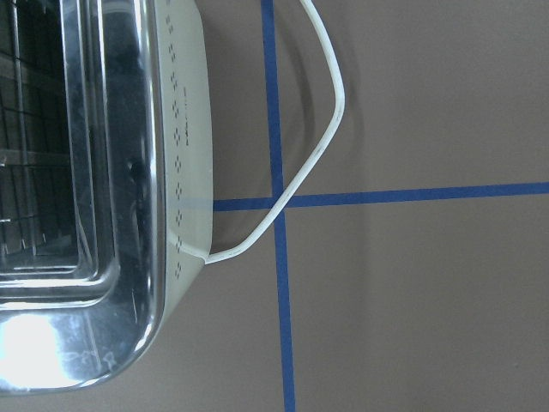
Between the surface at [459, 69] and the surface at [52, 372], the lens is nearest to the surface at [52, 372].
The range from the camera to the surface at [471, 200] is thirty-five centimetres.
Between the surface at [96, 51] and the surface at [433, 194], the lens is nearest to the surface at [96, 51].
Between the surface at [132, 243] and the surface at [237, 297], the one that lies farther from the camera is the surface at [237, 297].
